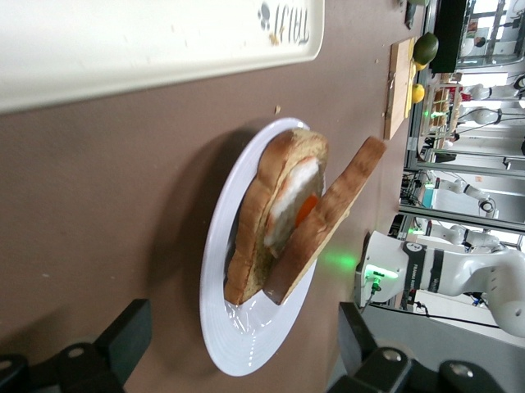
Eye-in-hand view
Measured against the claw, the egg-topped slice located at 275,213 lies right.
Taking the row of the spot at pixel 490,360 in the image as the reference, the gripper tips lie above it.
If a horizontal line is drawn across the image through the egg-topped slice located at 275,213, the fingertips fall below it.
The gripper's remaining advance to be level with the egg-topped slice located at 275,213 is 0.076 m.
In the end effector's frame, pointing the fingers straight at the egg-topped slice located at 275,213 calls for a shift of 0.018 m to the right and 0.046 m up.
